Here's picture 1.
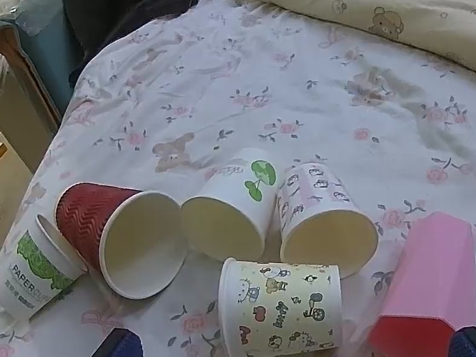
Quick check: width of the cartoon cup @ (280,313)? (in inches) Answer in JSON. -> {"result_in": 2.8}
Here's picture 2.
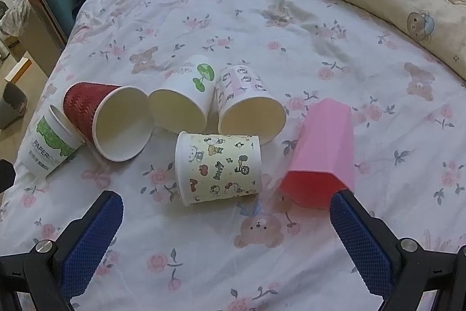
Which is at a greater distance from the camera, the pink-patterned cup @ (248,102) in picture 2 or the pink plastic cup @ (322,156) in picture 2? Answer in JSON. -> {"result": "pink-patterned cup"}
